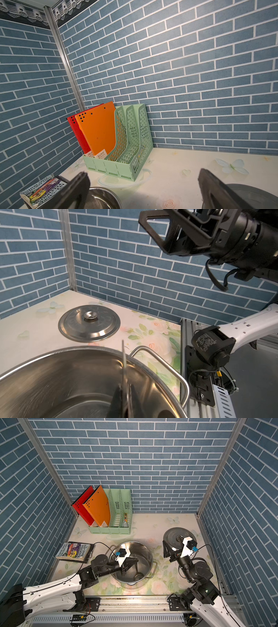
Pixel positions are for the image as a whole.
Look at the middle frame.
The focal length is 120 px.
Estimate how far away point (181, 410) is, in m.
0.141
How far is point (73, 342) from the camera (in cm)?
43.0
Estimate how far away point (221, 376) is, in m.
0.378
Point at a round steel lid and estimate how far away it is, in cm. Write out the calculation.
Location: (87, 324)
Edge pixels: (58, 323), (120, 323)
Apparent size = 120 - 58 = 62 px
Real size ≈ 25.5 cm
Distance = focal length * real size / apparent size = 120 * 25.5 / 62 = 49.4 cm
